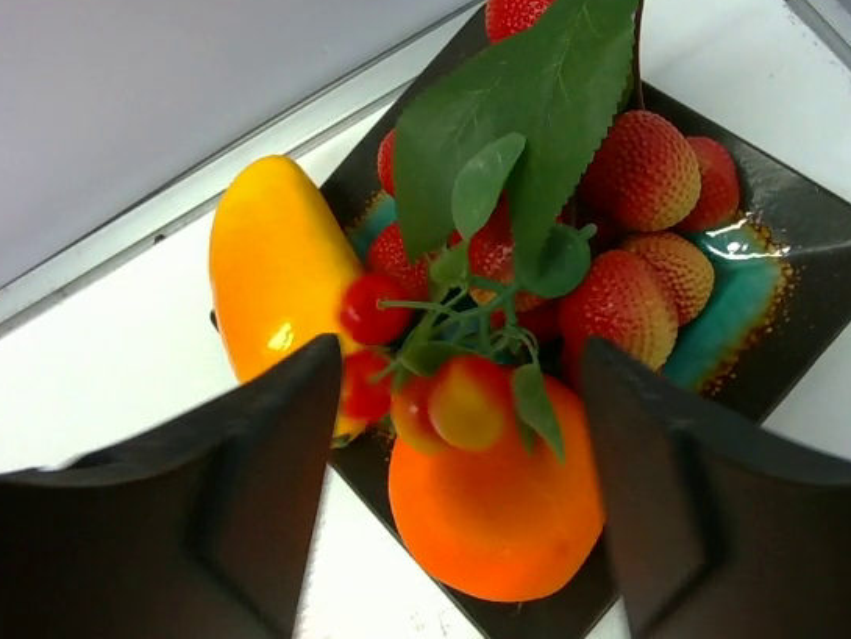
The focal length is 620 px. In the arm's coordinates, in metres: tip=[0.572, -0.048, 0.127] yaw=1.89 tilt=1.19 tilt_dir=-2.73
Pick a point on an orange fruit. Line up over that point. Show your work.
Orange fruit: pixel (502, 522)
Spot straight below the gripper: (482, 364)
Error right in the image ≈ -0.001 m
Error up in the image ≈ -0.043 m
Image right, in the arm's axes = (cos(yaw), sin(yaw)) = (cos(1.89), sin(1.89)) = (-0.314, 0.949)
Image up, in the arm's axes = (-sin(yaw), cos(yaw)) = (-0.949, -0.314)
Move = error right · image right + error up · image up = -0.001 · (-0.314, 0.949) + (-0.043) · (-0.949, -0.314) = (0.041, 0.013) m
Target = tip + move = (0.572, -0.048) + (0.041, 0.013) = (0.613, -0.035) m
Distance to move = √(0.041² + 0.013²) = 0.043 m
Already lined up (within 0.02 m)? 0.043 ≥ 0.02, so no
